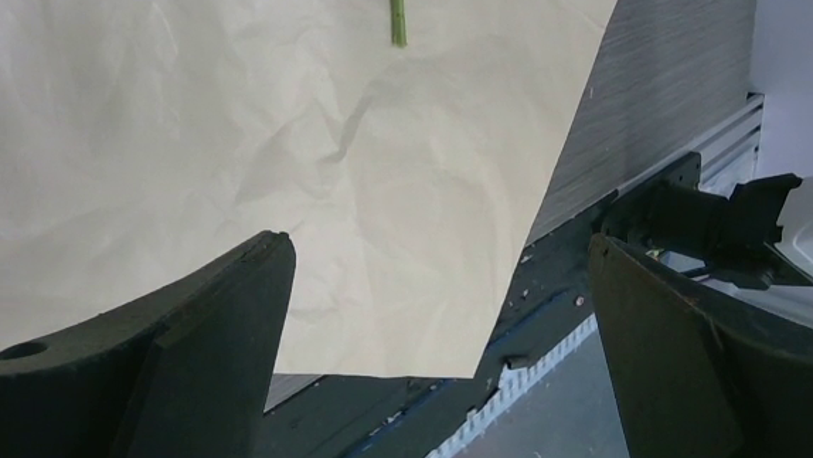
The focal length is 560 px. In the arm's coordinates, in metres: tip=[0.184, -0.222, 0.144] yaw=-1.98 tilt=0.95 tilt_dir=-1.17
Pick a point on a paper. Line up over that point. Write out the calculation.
Paper: at (206, 87)
Where the gripper would land: (230, 164)
Error right in the picture ~ -0.008 m
Error up in the picture ~ 0.033 m
Picture right, in the arm's axes = (cos(yaw), sin(yaw)) = (cos(-1.98), sin(-1.98)) = (-0.398, -0.917)
Picture up, in the arm's axes = (-sin(yaw), cos(yaw)) = (0.917, -0.398)
Move = error right * picture right + error up * picture up = -0.008 * (-0.398, -0.917) + 0.033 * (0.917, -0.398) = (0.033, -0.006) m
Goal = tip + move = (0.184, -0.222) + (0.033, -0.006) = (0.217, -0.228) m
Length of the move = sqrt(0.033**2 + (-0.006)**2) = 0.034 m
Lined up before the move (within 0.02 m)? 0.034 >= 0.02, so no
